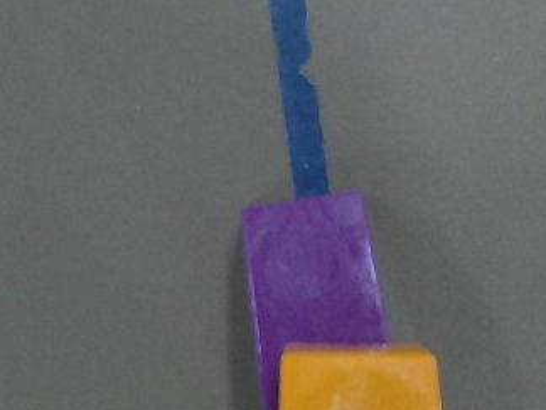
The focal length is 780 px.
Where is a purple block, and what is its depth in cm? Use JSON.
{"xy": [314, 284], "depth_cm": 19.1}
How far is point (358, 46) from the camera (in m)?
0.213
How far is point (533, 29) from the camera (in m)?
0.212
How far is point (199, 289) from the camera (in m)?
0.212
